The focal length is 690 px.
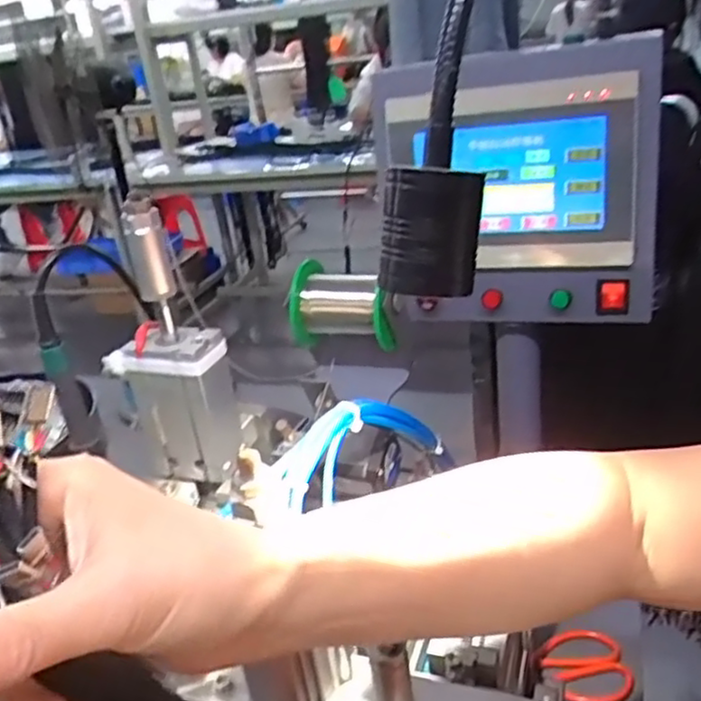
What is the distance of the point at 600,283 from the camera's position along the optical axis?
575 millimetres

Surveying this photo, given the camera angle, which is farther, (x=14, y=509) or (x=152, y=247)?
(x=152, y=247)

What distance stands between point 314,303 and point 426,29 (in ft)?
1.748

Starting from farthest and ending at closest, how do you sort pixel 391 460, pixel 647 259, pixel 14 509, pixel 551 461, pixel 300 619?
pixel 647 259 → pixel 391 460 → pixel 551 461 → pixel 300 619 → pixel 14 509

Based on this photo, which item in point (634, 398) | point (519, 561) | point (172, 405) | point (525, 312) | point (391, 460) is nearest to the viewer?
point (519, 561)

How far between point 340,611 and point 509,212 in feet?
1.369

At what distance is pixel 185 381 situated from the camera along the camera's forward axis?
0.398 metres

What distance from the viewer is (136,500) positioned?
0.225 meters

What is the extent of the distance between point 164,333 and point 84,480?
7.75 inches

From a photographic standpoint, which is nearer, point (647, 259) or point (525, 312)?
point (647, 259)

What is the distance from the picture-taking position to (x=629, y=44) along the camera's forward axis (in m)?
0.530

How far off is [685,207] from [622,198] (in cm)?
32.2

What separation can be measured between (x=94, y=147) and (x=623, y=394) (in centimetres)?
225.0

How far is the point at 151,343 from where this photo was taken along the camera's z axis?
0.408m

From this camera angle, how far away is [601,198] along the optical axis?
0.552 m

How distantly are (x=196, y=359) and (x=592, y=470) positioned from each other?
0.717ft

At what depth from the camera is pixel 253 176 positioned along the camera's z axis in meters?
2.556

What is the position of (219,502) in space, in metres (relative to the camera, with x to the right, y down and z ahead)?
(-0.085, 0.099, 0.448)

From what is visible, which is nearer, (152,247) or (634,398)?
(152,247)

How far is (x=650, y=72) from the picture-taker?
0.504 m

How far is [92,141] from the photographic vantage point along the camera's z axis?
254.3 cm

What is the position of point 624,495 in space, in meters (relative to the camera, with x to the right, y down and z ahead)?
(0.130, 0.069, 0.327)

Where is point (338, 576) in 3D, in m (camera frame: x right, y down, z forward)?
(-0.004, 0.081, 0.247)
